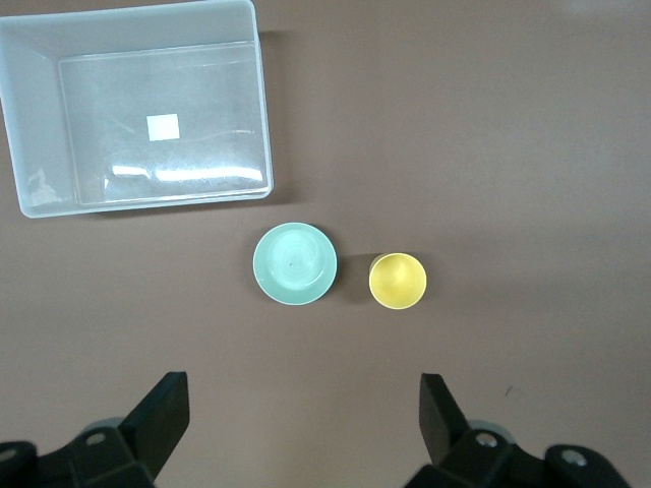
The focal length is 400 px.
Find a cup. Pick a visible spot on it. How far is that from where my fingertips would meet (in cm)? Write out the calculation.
Where the fingertips would meet: at (303, 397), depth ≈ 16.4 cm
Cup: at (397, 275), depth ≈ 58.0 cm
Forward = object depth - fingertip depth = 58.0 - 16.4 = 41.6 cm
Right of the fingertips ≈ 11.1 cm
Down from the fingertips ≈ -2.3 cm
Straight-line distance = √(forward² + right² + down²) = √(41.6² + 11.1² + (-2.3)²) = 43.1 cm
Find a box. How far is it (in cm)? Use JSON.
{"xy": [134, 109], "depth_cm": 57.6}
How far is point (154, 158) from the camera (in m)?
0.585
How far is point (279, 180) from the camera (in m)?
0.592
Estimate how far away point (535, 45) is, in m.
0.574
